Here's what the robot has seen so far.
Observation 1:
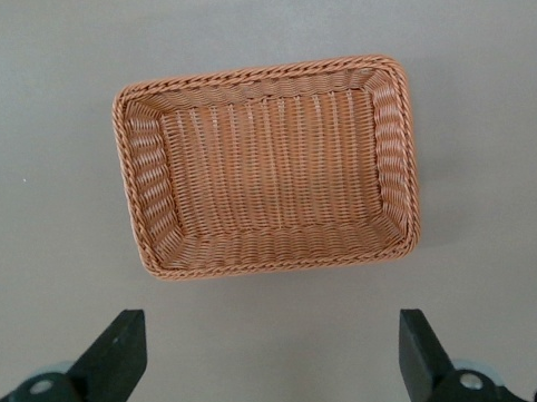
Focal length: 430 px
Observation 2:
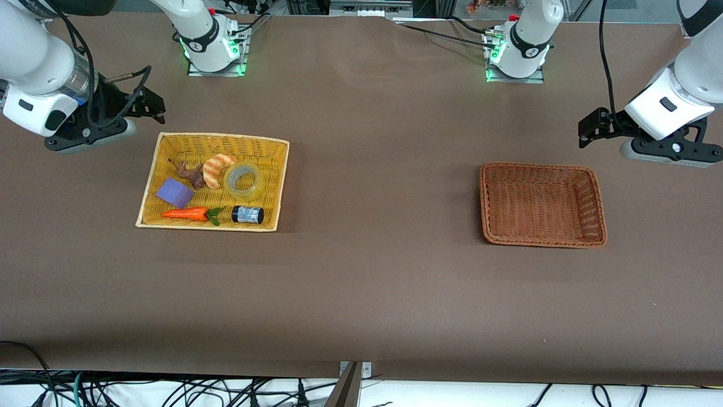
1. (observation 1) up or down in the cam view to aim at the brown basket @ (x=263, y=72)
up
